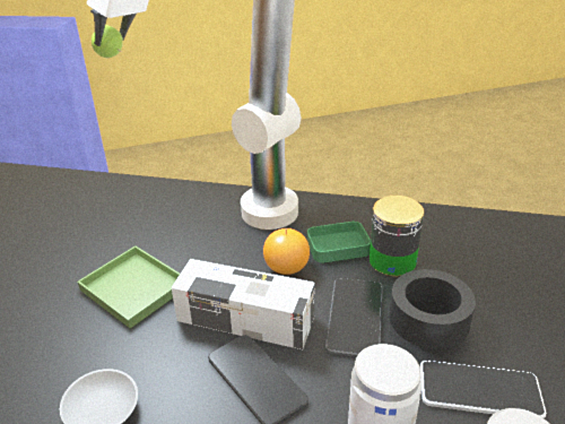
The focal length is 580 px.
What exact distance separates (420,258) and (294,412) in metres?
0.369

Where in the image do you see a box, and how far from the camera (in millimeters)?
(245,302), 794 millimeters

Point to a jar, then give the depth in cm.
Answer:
(383, 406), 60.1 cm

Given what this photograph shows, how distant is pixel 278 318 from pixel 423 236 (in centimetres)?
35.2

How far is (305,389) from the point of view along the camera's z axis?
0.758m

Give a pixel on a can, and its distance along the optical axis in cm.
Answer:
(396, 235), 88.7 cm

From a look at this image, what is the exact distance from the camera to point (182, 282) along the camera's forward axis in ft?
2.723

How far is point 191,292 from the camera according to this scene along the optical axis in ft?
2.669

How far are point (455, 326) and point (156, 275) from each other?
18.23 inches

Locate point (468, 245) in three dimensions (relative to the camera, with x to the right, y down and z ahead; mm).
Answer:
(309, 57, 998)

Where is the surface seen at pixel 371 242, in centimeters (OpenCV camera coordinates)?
(14.0, 4.9, 93.9)

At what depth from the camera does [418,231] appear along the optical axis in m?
0.898

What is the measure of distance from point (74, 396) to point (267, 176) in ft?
1.540

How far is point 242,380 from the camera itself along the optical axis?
2.493 feet

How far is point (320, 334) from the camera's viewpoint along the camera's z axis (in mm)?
837

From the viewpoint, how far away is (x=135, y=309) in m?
0.877

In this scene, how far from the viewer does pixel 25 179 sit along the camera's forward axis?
1.209 m
